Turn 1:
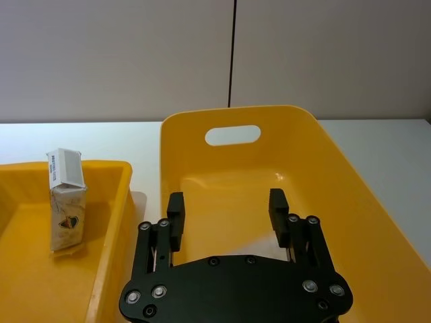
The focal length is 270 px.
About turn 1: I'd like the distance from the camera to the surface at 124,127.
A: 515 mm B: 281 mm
A: 515 mm

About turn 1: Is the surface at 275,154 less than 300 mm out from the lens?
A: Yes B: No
B: No

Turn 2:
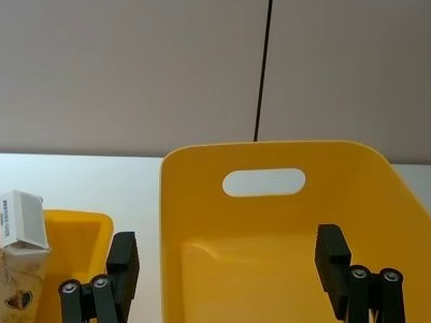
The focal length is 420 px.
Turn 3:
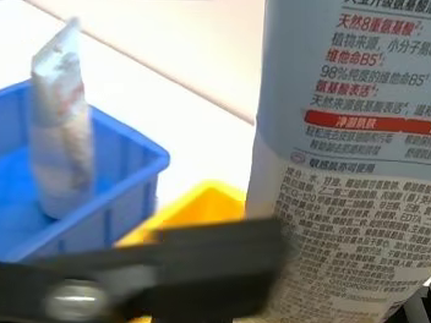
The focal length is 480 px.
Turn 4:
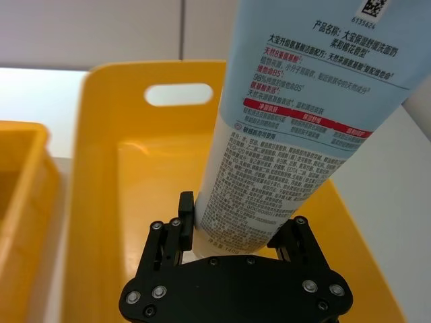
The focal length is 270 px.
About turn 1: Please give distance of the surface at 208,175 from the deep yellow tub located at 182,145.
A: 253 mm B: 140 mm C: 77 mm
C: 77 mm

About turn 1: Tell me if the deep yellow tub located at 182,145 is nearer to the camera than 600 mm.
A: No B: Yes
B: Yes

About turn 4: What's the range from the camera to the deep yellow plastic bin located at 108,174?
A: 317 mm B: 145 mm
A: 317 mm

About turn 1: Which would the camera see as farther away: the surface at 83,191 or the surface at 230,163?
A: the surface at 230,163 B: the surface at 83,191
A: the surface at 230,163

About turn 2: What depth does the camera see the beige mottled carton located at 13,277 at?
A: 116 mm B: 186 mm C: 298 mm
C: 298 mm

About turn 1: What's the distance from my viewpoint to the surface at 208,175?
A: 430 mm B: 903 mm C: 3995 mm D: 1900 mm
A: 430 mm

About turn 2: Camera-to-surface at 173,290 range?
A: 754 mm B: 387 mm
B: 387 mm

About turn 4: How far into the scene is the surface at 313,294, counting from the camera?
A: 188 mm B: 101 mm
B: 101 mm

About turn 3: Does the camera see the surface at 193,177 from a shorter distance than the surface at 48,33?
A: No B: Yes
B: Yes

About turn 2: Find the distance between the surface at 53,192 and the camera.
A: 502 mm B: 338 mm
A: 502 mm

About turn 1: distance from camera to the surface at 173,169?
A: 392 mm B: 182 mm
A: 392 mm

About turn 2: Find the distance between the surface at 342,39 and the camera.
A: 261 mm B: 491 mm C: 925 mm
B: 491 mm

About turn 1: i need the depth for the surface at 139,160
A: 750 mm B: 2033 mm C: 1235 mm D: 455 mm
D: 455 mm

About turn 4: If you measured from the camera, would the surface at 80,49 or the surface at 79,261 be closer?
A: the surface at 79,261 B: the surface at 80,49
A: the surface at 79,261

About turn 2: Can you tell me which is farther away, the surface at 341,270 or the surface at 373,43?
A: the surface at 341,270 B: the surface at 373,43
B: the surface at 373,43

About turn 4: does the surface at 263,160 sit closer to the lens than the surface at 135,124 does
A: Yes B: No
A: Yes

